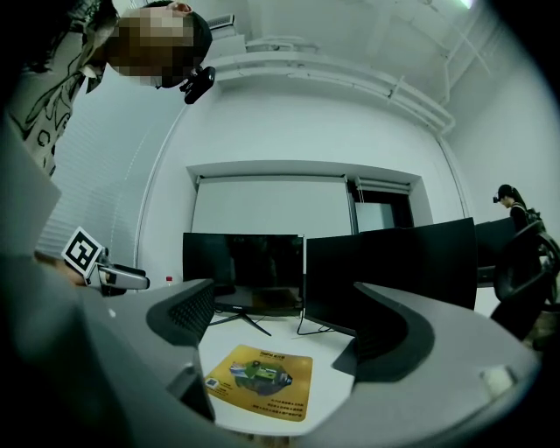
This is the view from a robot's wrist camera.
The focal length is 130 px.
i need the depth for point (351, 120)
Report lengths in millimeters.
around 1046 mm
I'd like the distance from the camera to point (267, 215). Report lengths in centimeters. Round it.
around 97 cm
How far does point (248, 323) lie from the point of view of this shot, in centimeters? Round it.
around 56 cm
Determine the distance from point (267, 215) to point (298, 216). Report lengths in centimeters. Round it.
around 23 cm
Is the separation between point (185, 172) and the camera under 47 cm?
nope
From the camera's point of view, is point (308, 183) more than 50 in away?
nope
